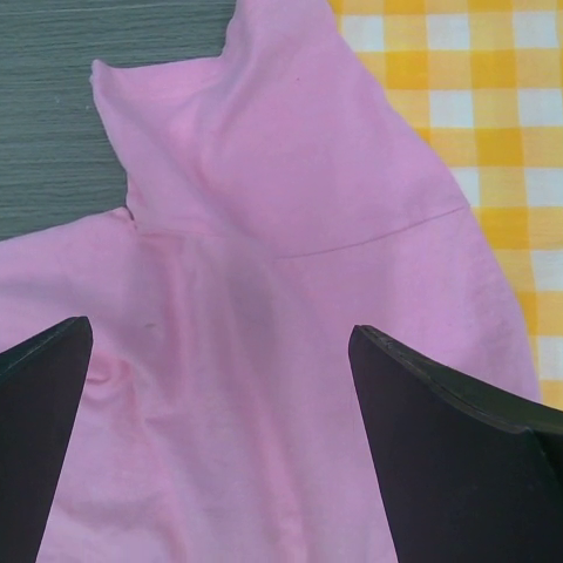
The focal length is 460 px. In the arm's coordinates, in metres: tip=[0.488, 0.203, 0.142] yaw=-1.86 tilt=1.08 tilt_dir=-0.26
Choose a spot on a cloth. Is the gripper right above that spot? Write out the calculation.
Cloth: at (494, 79)
Where the gripper would land: (234, 354)
Offset right in the image ≈ 0.159 m
Offset up in the image ≈ 0.165 m
Image right, in the arm's axes = (cos(yaw), sin(yaw)) = (cos(-1.86), sin(-1.86)) = (-0.285, -0.958)
Image up, in the arm's axes = (-sin(yaw), cos(yaw)) = (0.958, -0.285)
Move = offset right × image right + offset up × image up = 0.159 × (-0.285, -0.958) + 0.165 × (0.958, -0.285) = (0.113, -0.199) m
Target = tip + move = (0.488, 0.203) + (0.113, -0.199) = (0.601, 0.004) m
Length of the move = √(0.113² + (-0.199)²) = 0.229 m
Lined up (within 0.02 m)? 0.229 ≥ 0.02, so no
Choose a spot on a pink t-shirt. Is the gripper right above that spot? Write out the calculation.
Pink t-shirt: at (292, 217)
Where the gripper would land: (234, 354)
Offset right in the image ≈ 0.034 m
Offset up in the image ≈ 0.079 m
Image right, in the arm's axes = (cos(yaw), sin(yaw)) = (cos(-1.86), sin(-1.86)) = (-0.285, -0.958)
Image up, in the arm's axes = (-sin(yaw), cos(yaw)) = (0.958, -0.285)
Move = offset right × image right + offset up × image up = 0.034 × (-0.285, -0.958) + 0.079 × (0.958, -0.285) = (0.066, -0.055) m
Target = tip + move = (0.488, 0.203) + (0.066, -0.055) = (0.554, 0.148) m
Length of the move = √(0.066² + (-0.055)²) = 0.086 m
Lined up (within 0.02 m)? 0.086 ≥ 0.02, so no
